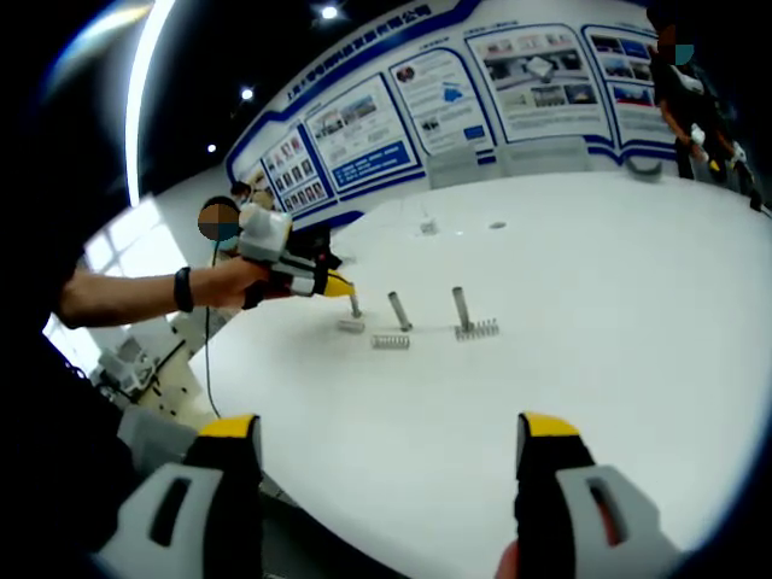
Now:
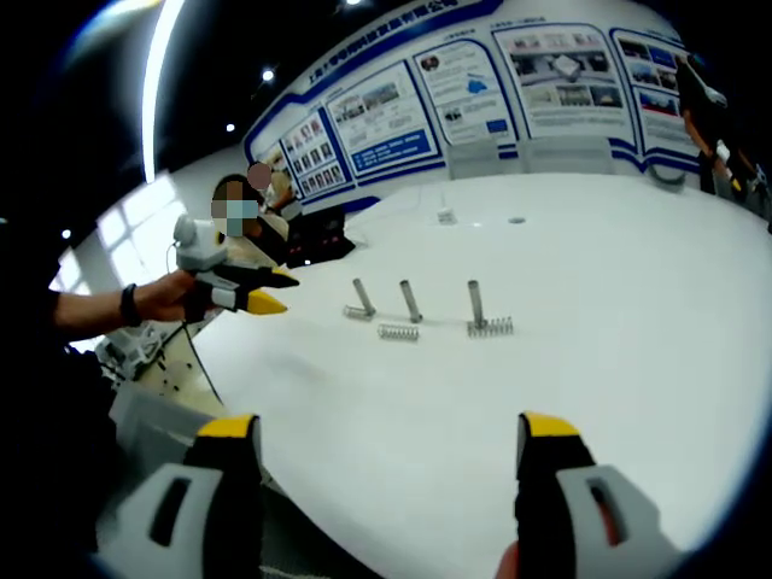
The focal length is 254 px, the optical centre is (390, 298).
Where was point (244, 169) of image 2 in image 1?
[227, 190]
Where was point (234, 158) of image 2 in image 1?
[217, 180]
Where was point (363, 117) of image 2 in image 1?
[342, 132]
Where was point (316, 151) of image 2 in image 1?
[297, 168]
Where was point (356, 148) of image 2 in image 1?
[336, 164]
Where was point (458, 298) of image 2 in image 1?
[444, 304]
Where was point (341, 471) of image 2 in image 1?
[347, 475]
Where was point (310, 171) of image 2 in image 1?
[292, 189]
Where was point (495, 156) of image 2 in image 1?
[473, 162]
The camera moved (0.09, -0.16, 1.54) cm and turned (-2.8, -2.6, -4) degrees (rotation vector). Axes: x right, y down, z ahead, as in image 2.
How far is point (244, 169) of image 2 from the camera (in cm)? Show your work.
Match in image 1: (227, 190)
Lens distortion: too large to triangulate
Depth ~ 364.0 cm
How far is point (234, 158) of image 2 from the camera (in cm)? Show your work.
Match in image 1: (217, 180)
Lens distortion: too large to triangulate
Depth ~ 344.3 cm
